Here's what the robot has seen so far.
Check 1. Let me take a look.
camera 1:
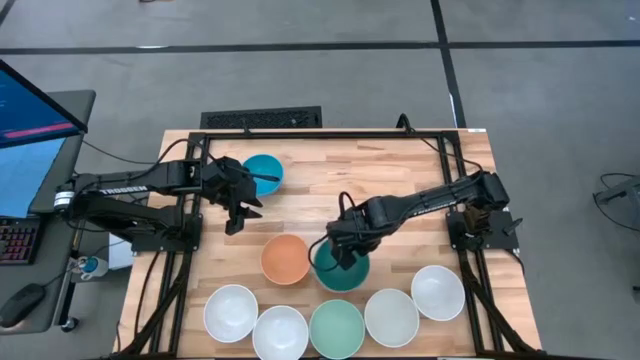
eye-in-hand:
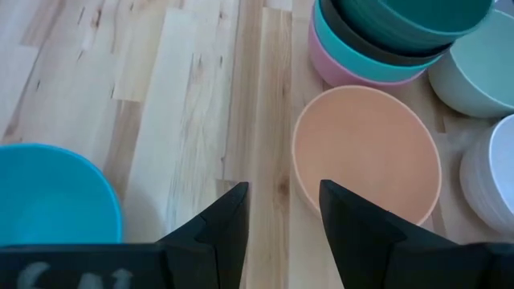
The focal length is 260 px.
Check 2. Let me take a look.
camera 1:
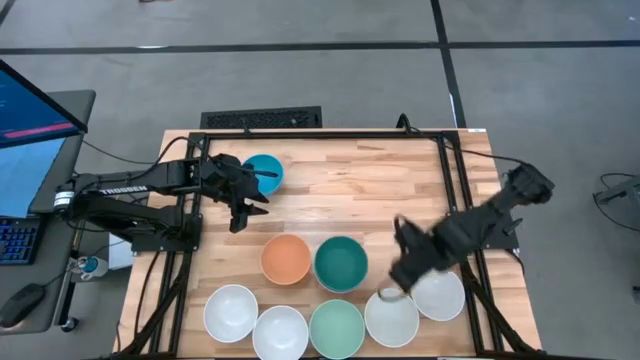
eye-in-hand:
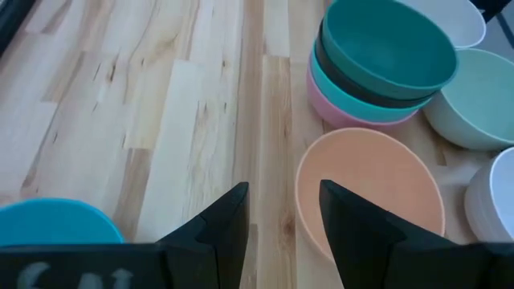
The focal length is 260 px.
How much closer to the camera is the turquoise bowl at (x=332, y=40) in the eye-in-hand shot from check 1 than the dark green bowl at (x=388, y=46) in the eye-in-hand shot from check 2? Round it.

0.07 metres

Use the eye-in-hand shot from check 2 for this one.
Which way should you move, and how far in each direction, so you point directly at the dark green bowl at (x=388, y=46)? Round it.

Right 0.16 metres; up 0.06 metres

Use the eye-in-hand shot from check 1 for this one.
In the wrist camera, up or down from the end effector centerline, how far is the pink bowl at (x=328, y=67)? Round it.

Up 0.04 metres

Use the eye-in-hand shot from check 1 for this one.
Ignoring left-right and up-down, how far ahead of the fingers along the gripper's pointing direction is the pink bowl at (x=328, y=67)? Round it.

0.22 metres

